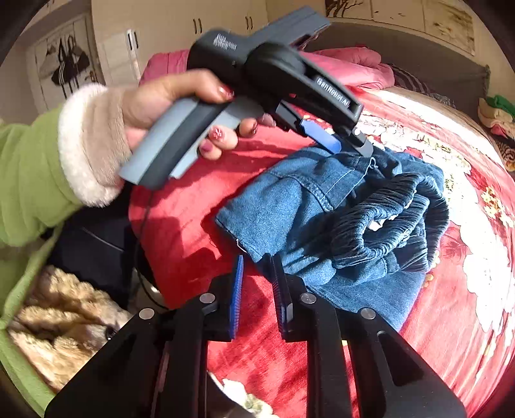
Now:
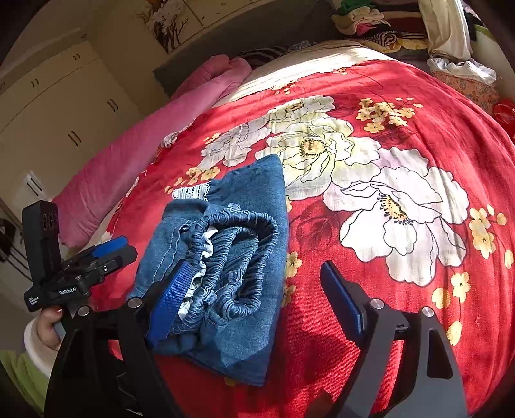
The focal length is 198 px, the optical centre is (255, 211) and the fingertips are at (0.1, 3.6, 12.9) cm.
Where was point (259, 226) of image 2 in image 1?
[434, 209]
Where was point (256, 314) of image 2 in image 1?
[408, 281]
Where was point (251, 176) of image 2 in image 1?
[427, 171]
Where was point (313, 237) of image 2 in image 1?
[449, 250]
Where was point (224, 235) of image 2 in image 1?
[420, 198]
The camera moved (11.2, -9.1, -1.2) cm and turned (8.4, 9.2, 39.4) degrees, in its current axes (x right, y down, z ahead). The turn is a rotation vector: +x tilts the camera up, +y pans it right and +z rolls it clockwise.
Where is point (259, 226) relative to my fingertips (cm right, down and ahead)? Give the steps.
In image 1: (434, 209)
Lens distortion: too large to triangulate
Depth by eye ~ 16.4 cm
Right of the camera = (x - centre x) * depth / focal length = (259 - 255) * 16.4 / 198 = 0.3 cm
Down from the camera = (y - centre y) * depth / focal length = (226 - 211) * 16.4 / 198 = 1.2 cm
Offset = (right, down, depth) - fingertips = (0.3, 1.2, 16.4) - (0.1, 3.6, 12.9) = (0.2, -2.4, 3.5) cm
If I closed now, would that point be between the fingertips? no
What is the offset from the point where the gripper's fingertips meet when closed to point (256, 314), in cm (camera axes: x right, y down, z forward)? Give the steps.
In image 1: (408, 281)
Lens distortion: too large to triangulate
Depth by eye ~ 13.5 cm
Right of the camera ~ 0.1 cm
Down from the camera ~ 7.8 cm
Offset = (right, down, depth) - fingertips = (0.1, 7.8, 13.5) - (0.1, 3.6, 12.9) = (0.0, 4.2, 0.6) cm
If I closed now, would that point be between the fingertips? no
